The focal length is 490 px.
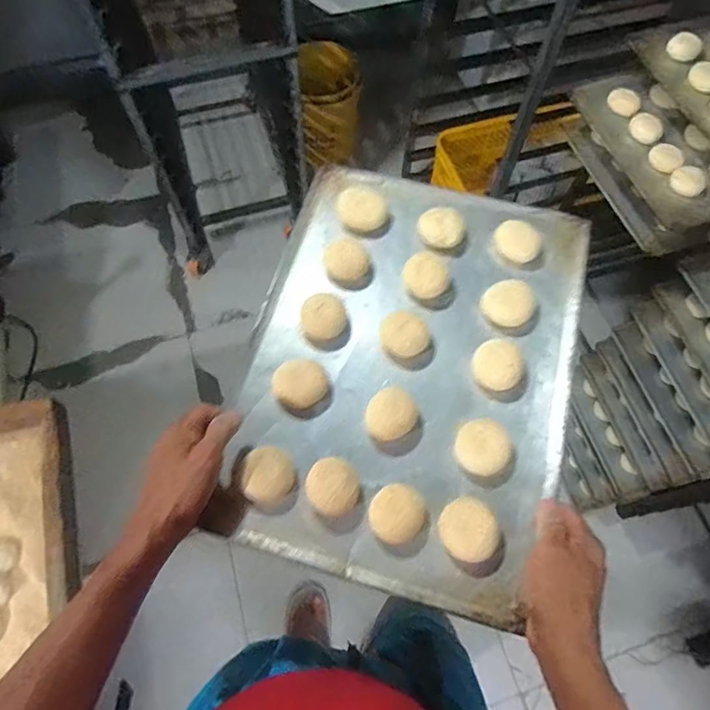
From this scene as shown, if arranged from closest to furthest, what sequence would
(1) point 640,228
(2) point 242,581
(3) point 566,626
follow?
(3) point 566,626 < (1) point 640,228 < (2) point 242,581

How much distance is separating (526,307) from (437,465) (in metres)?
0.195

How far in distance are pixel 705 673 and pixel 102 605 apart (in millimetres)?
1377

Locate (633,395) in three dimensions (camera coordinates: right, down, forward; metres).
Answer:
(0.603, 0.088, 1.052)

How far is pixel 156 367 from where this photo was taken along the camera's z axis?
154.6cm

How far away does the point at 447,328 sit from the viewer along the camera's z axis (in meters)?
0.533

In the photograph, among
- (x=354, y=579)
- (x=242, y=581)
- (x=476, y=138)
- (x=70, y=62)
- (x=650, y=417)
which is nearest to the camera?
(x=354, y=579)

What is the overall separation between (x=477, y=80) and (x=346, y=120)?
50.8 centimetres

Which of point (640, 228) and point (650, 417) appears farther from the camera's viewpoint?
point (650, 417)

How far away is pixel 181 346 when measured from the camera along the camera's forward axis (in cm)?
154.7

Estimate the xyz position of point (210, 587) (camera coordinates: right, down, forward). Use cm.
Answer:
(-34.8, 56.0, 117.1)

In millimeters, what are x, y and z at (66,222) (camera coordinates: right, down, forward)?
(-1046, -479, 1762)

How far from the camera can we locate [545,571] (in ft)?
1.232

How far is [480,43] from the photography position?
1.665 meters

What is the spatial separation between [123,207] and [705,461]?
1.864 metres

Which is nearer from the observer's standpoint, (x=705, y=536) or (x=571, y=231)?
(x=571, y=231)

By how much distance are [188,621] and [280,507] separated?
880 millimetres

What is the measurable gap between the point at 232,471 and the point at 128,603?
13.8 cm

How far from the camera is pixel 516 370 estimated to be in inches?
19.36

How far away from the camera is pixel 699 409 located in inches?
35.19

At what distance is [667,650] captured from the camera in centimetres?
120.0

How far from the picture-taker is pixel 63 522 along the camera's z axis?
0.677 m

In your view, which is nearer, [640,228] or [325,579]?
[640,228]
